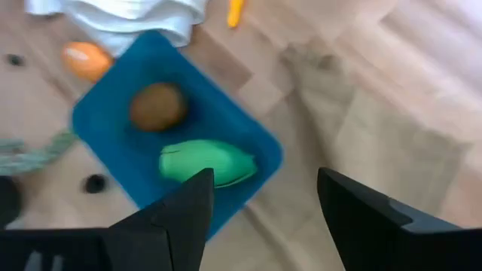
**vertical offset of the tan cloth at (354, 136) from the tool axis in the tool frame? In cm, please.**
Down by 3.1 cm.

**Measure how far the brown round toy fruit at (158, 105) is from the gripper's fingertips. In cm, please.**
Roughly 17.4 cm.

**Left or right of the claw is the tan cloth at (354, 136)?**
Right.

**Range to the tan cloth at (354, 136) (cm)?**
Roughly 24.5 cm.

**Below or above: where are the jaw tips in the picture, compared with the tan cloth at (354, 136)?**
Below.

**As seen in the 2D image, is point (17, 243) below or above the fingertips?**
Below.

